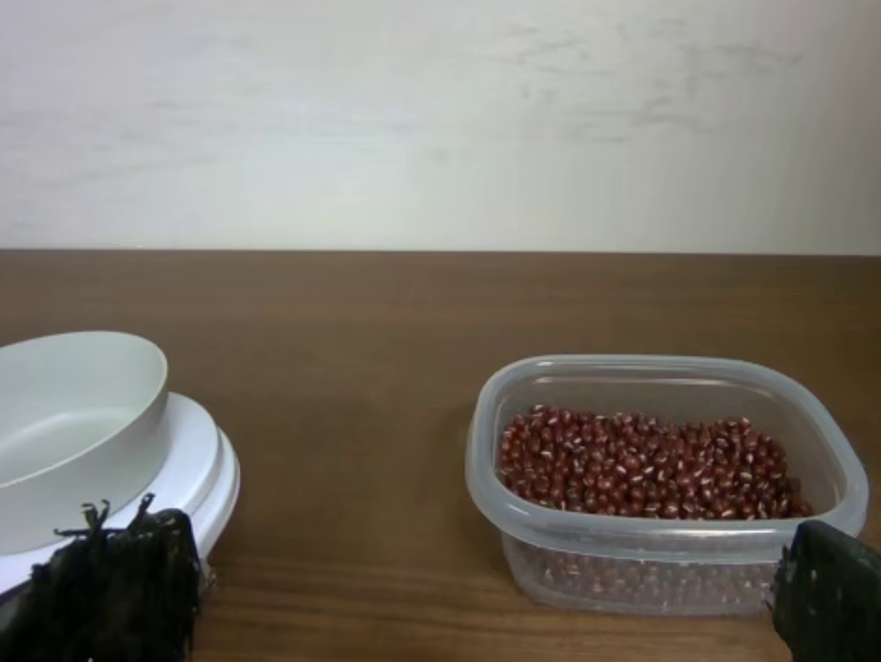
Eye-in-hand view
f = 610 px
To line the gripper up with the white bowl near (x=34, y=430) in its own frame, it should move 24.2cm to the left and 11.0cm down.
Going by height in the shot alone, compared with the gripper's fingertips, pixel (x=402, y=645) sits lower.
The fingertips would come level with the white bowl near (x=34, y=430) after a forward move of 18.9cm.
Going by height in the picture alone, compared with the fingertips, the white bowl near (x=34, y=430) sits higher.
